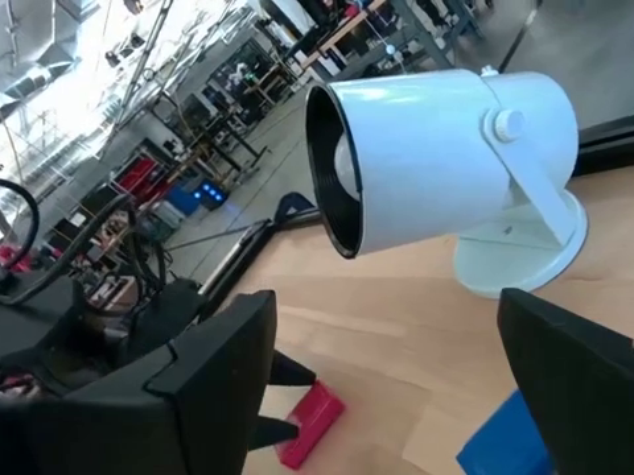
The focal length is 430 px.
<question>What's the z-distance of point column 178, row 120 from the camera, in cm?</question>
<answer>509.6 centimetres</answer>
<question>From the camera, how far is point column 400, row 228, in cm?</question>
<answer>23.8 centimetres</answer>
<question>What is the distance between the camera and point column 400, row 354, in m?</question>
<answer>0.335 metres</answer>
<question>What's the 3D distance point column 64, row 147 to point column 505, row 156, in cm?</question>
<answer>556.7 centimetres</answer>
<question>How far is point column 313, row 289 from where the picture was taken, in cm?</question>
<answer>53.2 centimetres</answer>
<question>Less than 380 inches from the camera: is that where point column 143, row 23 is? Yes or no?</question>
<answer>yes</answer>
